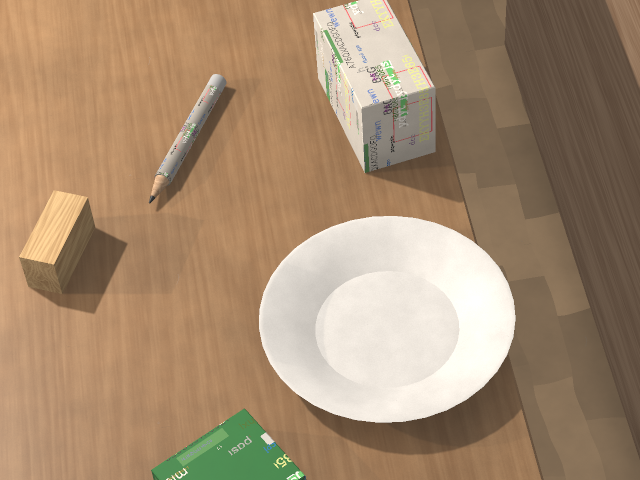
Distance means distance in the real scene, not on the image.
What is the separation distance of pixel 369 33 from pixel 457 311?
245 mm

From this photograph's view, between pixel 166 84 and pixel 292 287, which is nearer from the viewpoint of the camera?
pixel 292 287

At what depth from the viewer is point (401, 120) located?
1323 mm

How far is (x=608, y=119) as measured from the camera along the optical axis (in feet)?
6.503

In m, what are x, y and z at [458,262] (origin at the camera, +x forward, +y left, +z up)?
(1.276, -0.105, -0.017)

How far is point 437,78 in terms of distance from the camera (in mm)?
2531

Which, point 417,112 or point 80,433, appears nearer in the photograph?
point 80,433

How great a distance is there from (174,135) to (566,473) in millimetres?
899

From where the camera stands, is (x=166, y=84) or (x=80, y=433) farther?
(x=166, y=84)

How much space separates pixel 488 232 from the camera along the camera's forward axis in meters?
2.339

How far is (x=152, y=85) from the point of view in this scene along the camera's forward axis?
1.432m

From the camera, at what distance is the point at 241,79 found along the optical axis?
1.431 metres

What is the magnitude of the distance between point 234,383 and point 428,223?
19.7 centimetres

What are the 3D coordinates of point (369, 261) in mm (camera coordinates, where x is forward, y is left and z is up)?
(1290, -38, -16)

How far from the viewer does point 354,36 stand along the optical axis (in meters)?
1.347

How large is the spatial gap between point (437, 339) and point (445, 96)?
4.260 ft

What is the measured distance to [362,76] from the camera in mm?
1318
